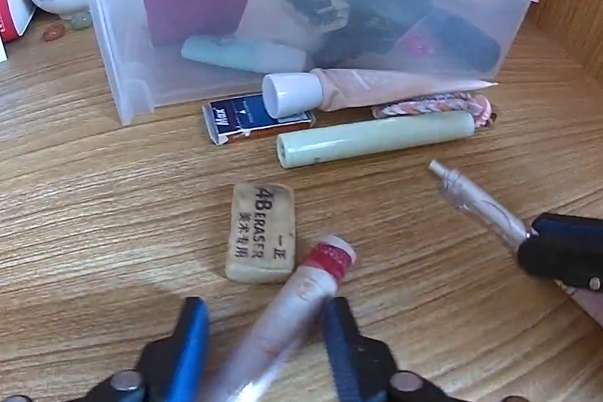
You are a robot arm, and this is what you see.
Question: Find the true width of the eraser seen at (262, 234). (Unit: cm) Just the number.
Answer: 2.4

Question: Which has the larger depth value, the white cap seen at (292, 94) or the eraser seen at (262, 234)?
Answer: white cap

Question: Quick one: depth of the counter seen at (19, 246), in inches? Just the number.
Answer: 5.6

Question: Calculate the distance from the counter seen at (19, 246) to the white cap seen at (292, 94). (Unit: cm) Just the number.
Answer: 14.1

